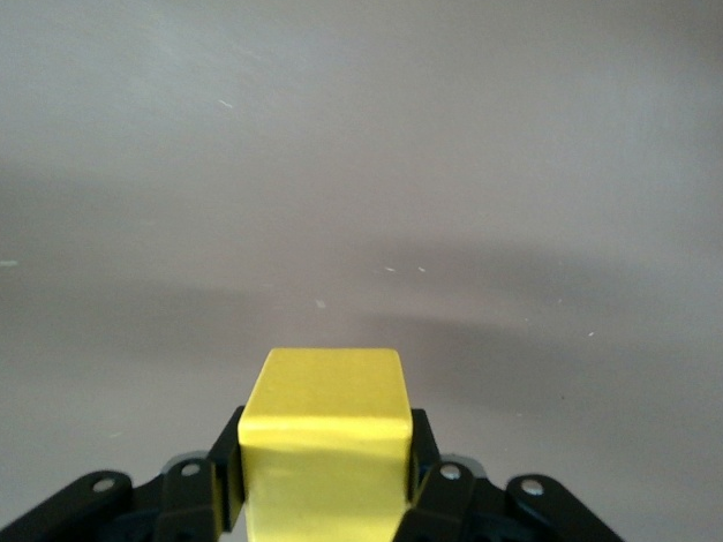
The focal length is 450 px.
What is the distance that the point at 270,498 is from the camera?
13.0cm

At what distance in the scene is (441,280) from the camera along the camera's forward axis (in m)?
0.31

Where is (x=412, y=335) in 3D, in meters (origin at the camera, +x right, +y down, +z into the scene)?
(0.036, 0.046, 0.321)

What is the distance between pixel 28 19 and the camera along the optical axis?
27.4 centimetres

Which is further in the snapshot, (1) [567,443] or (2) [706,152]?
(1) [567,443]

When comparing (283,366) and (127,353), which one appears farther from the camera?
(127,353)

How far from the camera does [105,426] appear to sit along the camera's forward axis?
1.127 feet

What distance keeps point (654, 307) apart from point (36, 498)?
0.50 metres

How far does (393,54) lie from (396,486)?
0.25 m

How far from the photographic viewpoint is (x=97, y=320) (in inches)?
12.68

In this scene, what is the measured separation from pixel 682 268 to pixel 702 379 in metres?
0.09

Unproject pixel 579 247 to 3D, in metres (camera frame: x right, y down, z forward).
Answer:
(0.149, -0.016, 0.303)

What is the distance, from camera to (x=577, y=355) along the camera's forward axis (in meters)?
0.32

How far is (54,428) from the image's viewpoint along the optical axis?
0.34 m

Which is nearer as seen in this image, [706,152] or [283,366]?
[283,366]

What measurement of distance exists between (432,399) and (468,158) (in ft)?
0.58

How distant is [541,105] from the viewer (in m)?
0.28

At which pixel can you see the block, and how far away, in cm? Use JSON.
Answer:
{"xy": [326, 436], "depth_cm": 12.5}
